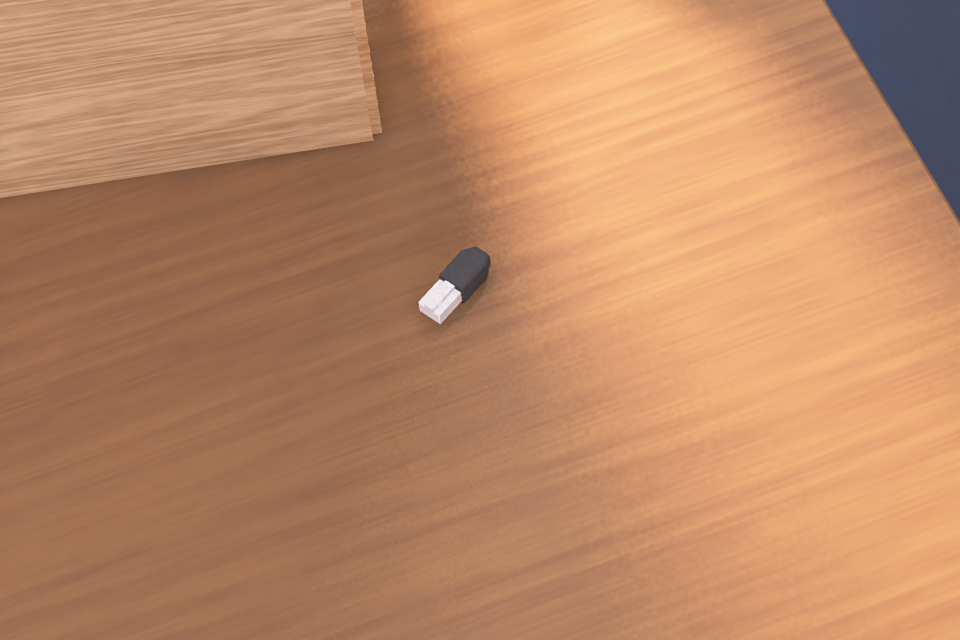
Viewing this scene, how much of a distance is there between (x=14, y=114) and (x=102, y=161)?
51mm

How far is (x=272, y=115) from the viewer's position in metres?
0.961

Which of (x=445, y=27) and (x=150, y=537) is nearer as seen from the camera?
(x=150, y=537)

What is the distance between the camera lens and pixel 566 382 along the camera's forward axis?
91.8 cm

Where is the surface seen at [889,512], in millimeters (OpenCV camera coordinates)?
(165, 78, 877)

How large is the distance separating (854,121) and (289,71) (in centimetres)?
25.5

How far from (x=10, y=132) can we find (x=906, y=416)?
402 millimetres

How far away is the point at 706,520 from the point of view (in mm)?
880

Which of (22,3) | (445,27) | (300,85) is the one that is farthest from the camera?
(445,27)

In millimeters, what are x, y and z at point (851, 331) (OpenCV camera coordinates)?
(158, 5, 923)

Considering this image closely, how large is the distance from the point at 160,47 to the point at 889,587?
37.2 centimetres

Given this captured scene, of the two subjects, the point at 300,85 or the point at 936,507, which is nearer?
the point at 936,507

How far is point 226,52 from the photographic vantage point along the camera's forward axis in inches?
36.23

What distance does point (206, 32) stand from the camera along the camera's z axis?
90.8 cm

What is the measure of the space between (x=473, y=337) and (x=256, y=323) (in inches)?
3.73

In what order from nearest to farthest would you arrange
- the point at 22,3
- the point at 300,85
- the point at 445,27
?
the point at 22,3 → the point at 300,85 → the point at 445,27

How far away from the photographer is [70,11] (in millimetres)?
884

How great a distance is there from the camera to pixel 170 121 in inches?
37.56

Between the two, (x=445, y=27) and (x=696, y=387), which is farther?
(x=445, y=27)

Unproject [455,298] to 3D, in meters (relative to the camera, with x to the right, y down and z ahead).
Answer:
(-0.010, -0.009, 0.931)

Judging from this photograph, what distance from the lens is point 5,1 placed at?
0.874 m

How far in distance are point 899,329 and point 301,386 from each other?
25.5 centimetres

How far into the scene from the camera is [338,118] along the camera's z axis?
0.970m
